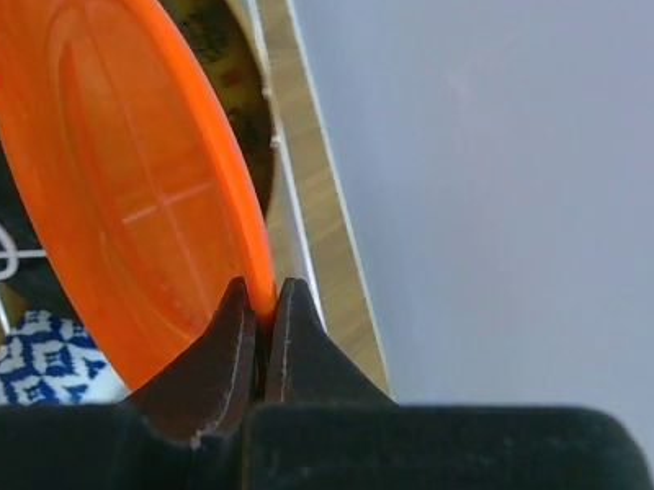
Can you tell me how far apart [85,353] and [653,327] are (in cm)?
30.2

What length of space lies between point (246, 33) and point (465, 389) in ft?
1.195

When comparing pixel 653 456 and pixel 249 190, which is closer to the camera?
pixel 249 190

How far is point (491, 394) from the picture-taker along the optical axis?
0.484m

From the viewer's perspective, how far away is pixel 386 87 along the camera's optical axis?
414 mm

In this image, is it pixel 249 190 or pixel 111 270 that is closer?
pixel 249 190

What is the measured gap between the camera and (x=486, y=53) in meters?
0.357

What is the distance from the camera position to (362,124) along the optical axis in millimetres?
439

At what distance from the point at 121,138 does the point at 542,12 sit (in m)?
0.243

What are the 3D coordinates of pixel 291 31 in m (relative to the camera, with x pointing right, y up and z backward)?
(-0.022, 0.133, -0.394)

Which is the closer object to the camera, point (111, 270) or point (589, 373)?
point (111, 270)

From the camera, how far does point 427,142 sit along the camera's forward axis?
413 mm

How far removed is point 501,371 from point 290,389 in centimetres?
40.7

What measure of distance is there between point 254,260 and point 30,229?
0.144 m

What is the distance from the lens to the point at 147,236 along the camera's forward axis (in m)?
0.187

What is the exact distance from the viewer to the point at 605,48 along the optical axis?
0.314 meters

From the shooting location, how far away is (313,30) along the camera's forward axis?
16.84 inches

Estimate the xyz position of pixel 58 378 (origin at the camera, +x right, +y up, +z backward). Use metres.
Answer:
(-0.109, -0.054, -0.258)

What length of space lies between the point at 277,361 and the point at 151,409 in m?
0.023

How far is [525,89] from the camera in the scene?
35.2cm

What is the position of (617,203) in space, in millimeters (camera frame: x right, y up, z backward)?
(156, 23, -349)

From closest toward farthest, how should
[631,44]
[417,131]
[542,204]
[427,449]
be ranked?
1. [427,449]
2. [631,44]
3. [542,204]
4. [417,131]

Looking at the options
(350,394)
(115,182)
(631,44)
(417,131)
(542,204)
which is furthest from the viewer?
(417,131)
